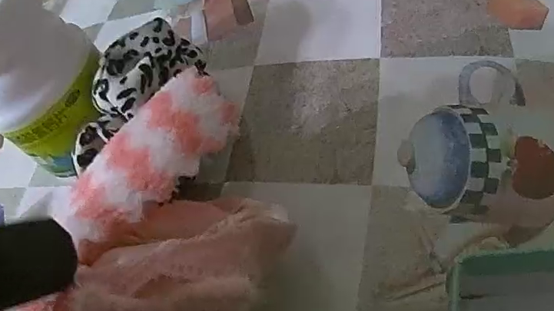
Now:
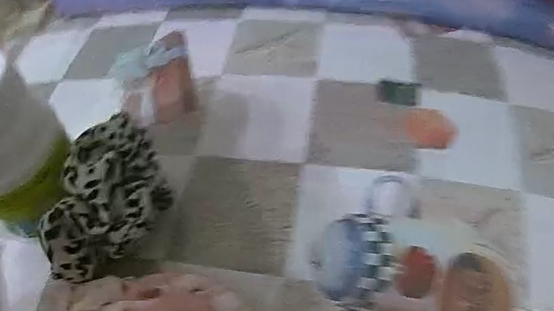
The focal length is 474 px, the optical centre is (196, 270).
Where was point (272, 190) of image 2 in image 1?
[347, 90]
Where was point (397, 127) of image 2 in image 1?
[481, 11]
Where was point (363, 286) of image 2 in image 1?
[471, 187]
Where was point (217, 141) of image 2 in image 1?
[278, 48]
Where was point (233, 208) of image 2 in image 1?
[303, 114]
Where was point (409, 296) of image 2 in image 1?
[527, 197]
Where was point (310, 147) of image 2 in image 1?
[385, 40]
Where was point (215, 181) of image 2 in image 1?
[280, 89]
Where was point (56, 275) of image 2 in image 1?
hidden
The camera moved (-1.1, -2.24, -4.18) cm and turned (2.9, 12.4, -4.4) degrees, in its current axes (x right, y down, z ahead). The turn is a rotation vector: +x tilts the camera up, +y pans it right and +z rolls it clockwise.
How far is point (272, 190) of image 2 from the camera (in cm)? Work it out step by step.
In image 1: (347, 90)
Lens distortion: too large to triangulate
Estimated depth ≈ 24.0 cm
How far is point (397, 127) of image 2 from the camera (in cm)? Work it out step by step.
In image 1: (481, 11)
Lens distortion: too large to triangulate
Estimated depth ≈ 23.9 cm
